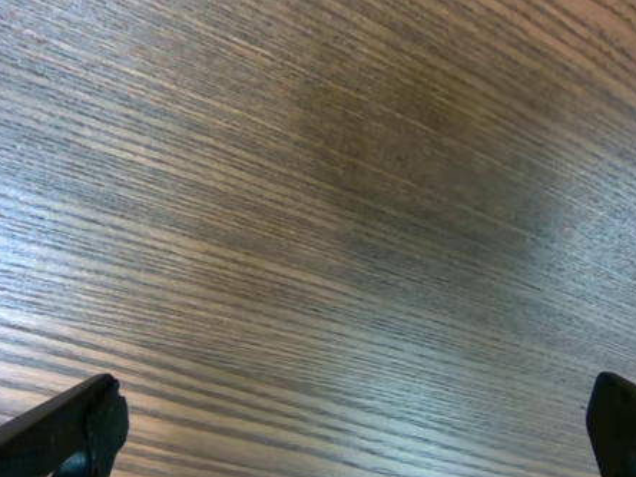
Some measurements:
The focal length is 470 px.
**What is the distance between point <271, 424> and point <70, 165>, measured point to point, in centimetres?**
9.5

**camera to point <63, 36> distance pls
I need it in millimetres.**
102

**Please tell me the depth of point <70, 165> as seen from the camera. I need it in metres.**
0.112

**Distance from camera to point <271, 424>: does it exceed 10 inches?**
No.

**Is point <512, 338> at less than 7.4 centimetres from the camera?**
No.

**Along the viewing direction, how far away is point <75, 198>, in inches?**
4.5

